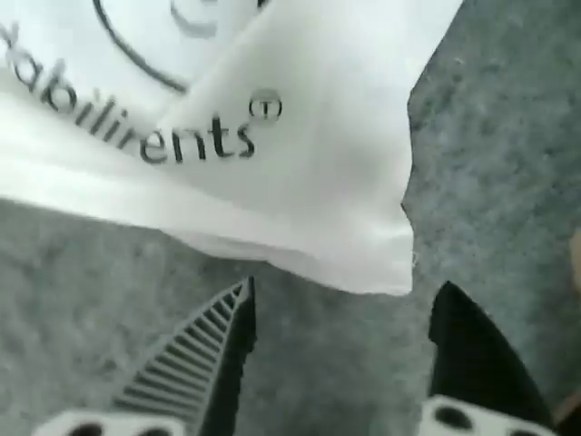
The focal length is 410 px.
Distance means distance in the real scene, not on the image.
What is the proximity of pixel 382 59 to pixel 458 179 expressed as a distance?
0.050 metres

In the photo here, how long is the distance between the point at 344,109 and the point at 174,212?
71 mm

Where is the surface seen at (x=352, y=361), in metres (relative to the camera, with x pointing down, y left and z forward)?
(0.060, -0.029, 0.170)

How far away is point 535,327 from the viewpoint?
0.544ft

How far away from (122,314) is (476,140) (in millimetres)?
148

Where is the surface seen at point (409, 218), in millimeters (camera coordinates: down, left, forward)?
(2, -47, 153)

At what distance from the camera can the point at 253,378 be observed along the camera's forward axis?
0.172 meters

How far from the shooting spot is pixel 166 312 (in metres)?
0.165

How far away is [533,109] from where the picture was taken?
0.459 feet

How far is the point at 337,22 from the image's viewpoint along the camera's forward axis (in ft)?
0.433

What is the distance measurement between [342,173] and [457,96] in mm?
45

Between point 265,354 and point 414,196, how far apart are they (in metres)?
0.086

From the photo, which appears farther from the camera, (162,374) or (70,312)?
(70,312)

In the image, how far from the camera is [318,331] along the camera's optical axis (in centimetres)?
16.7

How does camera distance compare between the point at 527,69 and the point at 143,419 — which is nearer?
the point at 143,419

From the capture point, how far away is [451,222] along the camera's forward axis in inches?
6.04

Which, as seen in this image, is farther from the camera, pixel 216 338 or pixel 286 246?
pixel 286 246

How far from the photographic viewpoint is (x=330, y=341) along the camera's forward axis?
0.551ft

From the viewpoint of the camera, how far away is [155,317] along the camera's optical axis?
6.54 inches

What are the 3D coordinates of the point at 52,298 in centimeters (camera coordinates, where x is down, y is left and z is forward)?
(3.3, 9.1, 16.5)

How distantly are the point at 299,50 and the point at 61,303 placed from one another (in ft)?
0.436
